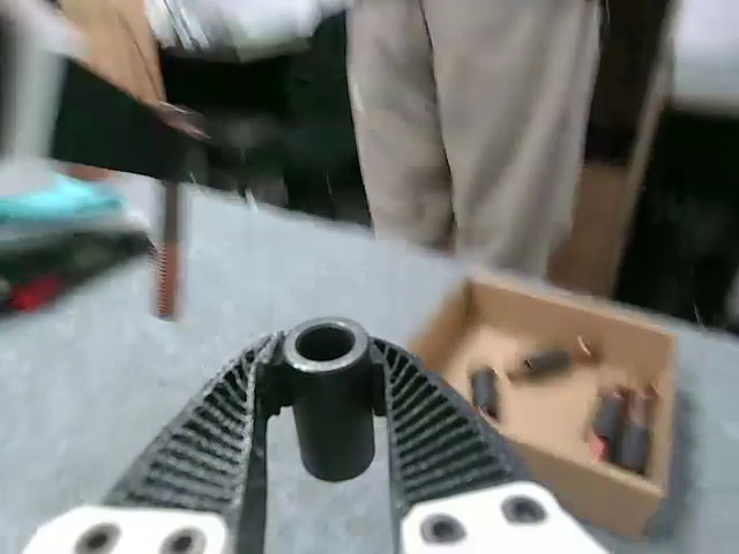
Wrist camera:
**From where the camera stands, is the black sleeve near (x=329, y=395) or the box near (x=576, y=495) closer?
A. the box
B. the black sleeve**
B.

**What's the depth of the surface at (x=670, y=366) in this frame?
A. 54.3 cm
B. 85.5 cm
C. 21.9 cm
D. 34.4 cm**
D.

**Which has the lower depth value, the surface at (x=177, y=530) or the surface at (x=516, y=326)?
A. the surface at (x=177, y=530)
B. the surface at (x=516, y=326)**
A.

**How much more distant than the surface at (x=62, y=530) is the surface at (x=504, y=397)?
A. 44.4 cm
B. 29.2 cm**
B.

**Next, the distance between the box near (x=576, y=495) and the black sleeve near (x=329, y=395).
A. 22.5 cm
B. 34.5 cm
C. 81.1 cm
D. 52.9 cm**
A.

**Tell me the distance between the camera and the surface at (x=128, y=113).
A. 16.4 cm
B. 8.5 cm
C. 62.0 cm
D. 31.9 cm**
A.

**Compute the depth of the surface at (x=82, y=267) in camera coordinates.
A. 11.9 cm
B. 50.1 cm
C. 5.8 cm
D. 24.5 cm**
B.

